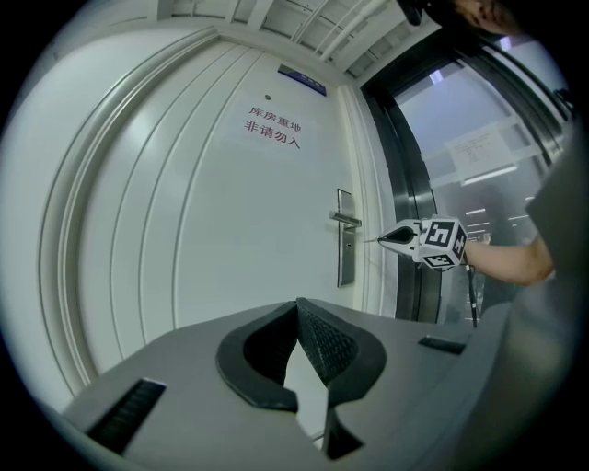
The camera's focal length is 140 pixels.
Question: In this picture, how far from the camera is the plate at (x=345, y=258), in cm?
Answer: 42.9 cm.

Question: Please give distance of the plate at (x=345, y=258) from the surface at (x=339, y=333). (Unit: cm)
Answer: 39.2 cm.

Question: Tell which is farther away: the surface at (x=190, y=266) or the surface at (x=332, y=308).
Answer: The surface at (x=190, y=266).

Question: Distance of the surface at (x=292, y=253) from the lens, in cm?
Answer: 35.2 cm.

